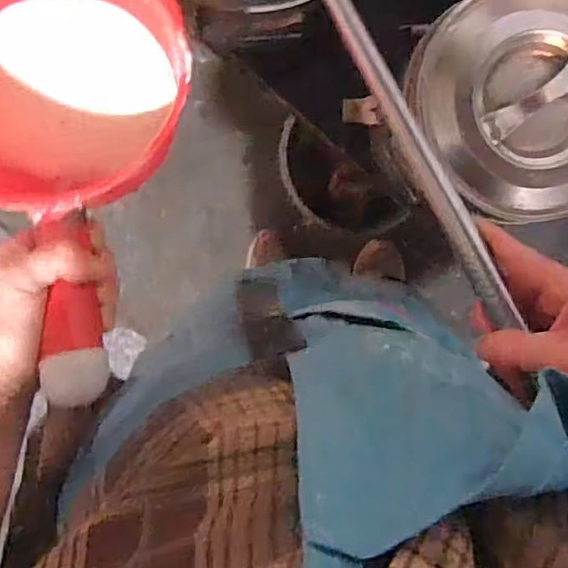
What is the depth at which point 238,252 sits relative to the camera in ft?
4.020

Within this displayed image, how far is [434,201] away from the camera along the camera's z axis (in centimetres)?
35.0

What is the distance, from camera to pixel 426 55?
19.14 inches

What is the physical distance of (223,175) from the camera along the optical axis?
1177mm

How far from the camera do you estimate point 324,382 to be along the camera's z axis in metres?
0.275

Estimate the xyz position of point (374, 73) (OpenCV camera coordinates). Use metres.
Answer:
(0.059, -0.134, 0.352)

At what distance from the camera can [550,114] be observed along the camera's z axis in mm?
496

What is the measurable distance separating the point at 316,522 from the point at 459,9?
1.463ft

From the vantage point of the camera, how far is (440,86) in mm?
490

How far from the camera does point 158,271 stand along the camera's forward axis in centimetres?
121.3

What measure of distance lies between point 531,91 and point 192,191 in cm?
80.0

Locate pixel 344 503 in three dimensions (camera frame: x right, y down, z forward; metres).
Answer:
(0.022, 0.070, 0.203)

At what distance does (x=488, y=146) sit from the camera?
1.619 feet

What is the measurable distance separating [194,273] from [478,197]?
0.799m

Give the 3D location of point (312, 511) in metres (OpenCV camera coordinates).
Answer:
(0.011, 0.069, 0.196)
